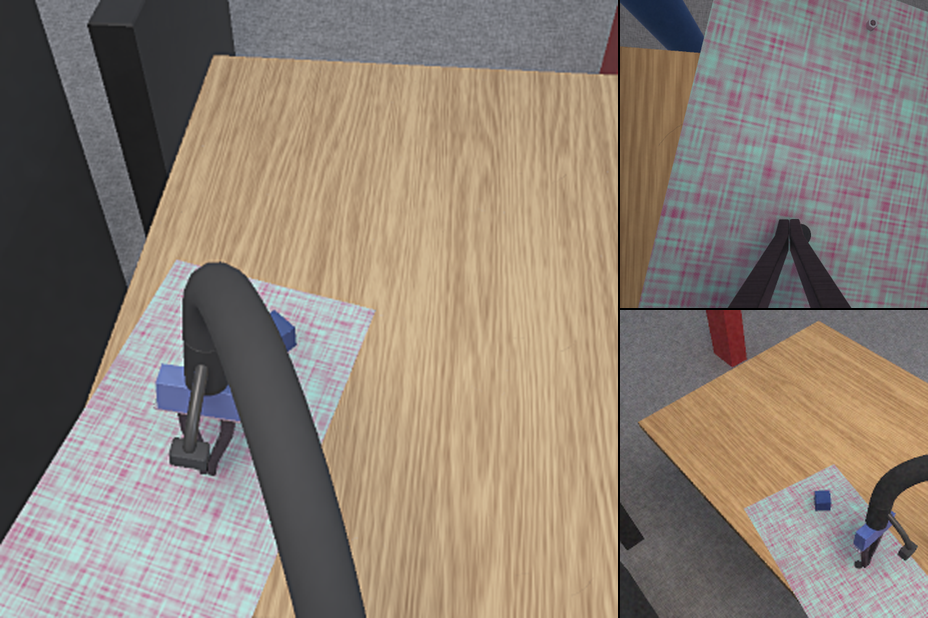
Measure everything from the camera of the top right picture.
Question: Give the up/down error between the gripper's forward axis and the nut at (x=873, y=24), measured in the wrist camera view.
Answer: Up 21.0 centimeters.

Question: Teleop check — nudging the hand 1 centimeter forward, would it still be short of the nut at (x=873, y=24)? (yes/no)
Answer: Yes.

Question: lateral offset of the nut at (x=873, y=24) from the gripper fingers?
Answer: Right 9.3 centimeters.

